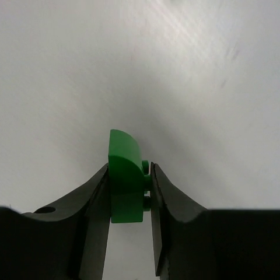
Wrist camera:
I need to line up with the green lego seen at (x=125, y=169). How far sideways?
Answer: 3 mm left
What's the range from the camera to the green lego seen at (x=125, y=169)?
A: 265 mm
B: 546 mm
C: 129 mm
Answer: C: 129 mm
